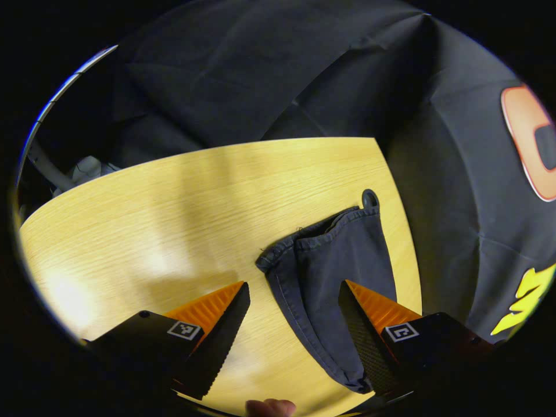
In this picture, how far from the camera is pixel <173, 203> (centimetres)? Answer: 18.9 centimetres
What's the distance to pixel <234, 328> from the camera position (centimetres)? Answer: 10.3 centimetres
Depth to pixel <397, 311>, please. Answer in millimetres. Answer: 79 millimetres
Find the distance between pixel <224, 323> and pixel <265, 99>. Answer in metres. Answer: 0.666 metres
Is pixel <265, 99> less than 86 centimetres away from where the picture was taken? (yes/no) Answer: yes
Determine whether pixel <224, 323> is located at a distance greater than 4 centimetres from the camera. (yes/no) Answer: yes
